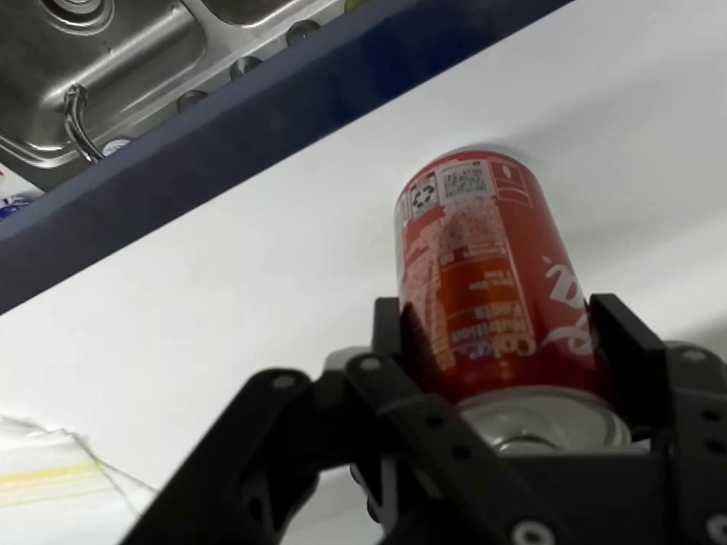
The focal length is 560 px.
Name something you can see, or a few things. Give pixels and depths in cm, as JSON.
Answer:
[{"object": "red can", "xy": [495, 279], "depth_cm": 14.5}]

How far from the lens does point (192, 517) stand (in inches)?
3.30

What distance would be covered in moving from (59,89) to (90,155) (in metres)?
0.445

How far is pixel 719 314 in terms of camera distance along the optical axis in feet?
1.022

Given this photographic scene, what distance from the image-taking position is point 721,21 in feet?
0.565

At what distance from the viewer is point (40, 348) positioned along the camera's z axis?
0.784 ft

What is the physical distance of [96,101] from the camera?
902 millimetres

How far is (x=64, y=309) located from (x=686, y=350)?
8.48 inches

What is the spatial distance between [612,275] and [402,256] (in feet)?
0.462

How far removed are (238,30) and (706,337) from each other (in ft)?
2.374

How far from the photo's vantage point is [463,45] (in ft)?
0.559

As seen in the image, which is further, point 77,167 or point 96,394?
point 77,167

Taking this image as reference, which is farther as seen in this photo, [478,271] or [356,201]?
[356,201]

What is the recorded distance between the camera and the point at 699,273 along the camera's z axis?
277 millimetres

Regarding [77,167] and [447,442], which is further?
[77,167]

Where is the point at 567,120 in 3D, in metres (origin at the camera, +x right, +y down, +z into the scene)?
(0.072, -0.054, 0.193)

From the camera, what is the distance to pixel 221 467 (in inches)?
3.69

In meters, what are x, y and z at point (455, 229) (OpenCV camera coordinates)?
(0.027, -0.013, 0.162)
